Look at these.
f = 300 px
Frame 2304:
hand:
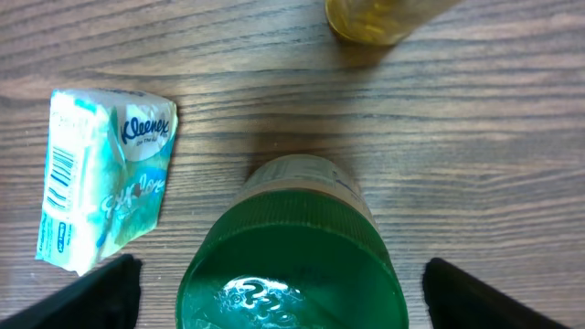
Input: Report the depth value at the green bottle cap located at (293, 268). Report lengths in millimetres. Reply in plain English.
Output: Relative to the camera, the green bottle cap located at (293, 268) sits at a depth of 76 millimetres.
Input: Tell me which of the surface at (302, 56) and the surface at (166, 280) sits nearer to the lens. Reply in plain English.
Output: Depth-wise, of the surface at (302, 56) and the surface at (166, 280), the nearer is the surface at (302, 56).
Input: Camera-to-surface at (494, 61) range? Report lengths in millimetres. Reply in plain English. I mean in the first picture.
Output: The surface at (494, 61) has a depth from the camera of 139 millimetres.
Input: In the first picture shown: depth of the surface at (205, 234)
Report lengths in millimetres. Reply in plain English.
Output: The estimated depth of the surface at (205, 234) from the camera is 171 millimetres.
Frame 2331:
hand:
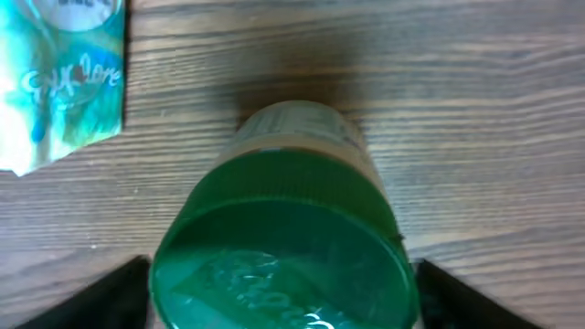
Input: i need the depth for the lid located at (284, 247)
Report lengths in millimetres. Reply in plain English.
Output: The picture puts the lid located at (284, 247) at a depth of 63 millimetres.
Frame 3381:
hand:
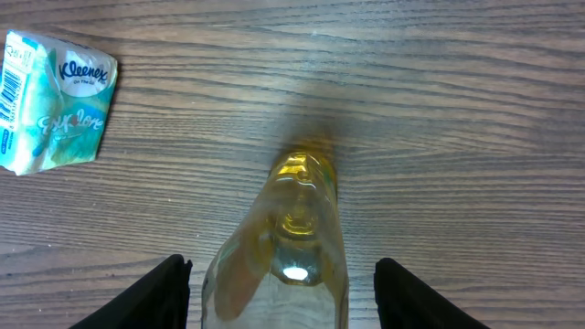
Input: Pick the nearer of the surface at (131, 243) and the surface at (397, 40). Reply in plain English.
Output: Of the surface at (131, 243) and the surface at (397, 40), the lower depth value goes to the surface at (397, 40).
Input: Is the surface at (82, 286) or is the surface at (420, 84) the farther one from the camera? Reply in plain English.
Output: Out of the surface at (82, 286) and the surface at (420, 84), the one further from the camera is the surface at (82, 286).
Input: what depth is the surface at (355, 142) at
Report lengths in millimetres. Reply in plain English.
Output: In camera coordinates, the surface at (355, 142) has a depth of 191 millimetres.
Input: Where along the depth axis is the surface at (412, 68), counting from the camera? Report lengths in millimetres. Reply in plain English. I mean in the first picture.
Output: As far as I can tell, the surface at (412, 68) is 143 millimetres from the camera.
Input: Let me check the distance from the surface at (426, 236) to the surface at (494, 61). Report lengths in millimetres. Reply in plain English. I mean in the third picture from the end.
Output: From the surface at (426, 236) to the surface at (494, 61) it is 94 millimetres.
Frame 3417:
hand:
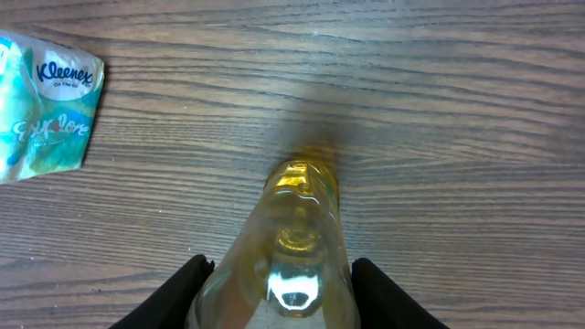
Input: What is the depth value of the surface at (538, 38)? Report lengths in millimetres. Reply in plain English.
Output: The surface at (538, 38) sits 156 millimetres from the camera.
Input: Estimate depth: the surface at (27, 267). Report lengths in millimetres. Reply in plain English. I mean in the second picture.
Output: The surface at (27, 267) appears at a camera distance of 197 millimetres.
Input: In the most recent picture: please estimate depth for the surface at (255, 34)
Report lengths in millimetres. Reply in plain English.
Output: The distance between the lens and the surface at (255, 34) is 170 millimetres.
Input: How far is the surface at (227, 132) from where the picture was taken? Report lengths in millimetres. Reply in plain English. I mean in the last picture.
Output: The distance between the lens and the surface at (227, 132) is 183 millimetres.
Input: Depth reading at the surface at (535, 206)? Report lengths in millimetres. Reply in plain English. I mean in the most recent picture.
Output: The distance from the camera to the surface at (535, 206) comes out to 174 millimetres.
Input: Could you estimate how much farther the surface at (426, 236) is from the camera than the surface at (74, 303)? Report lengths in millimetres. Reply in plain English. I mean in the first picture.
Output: The camera's distance to the surface at (426, 236) is greater than its distance to the surface at (74, 303) by 96 millimetres.
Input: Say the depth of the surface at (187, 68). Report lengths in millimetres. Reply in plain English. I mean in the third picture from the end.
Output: The surface at (187, 68) sits 133 millimetres from the camera.
